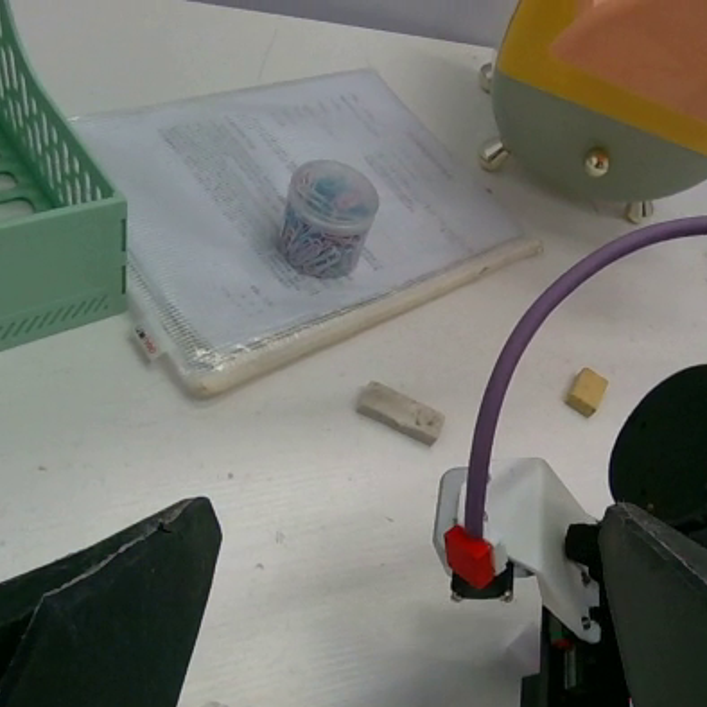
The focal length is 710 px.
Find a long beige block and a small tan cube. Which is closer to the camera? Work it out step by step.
Long beige block: at (401, 411), depth ≈ 44.7 cm
Small tan cube: at (589, 390), depth ≈ 51.5 cm
Depths: 44.7 < 51.5
Answer: long beige block
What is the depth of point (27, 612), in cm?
8.6
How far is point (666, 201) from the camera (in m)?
0.708
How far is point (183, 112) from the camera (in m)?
0.523
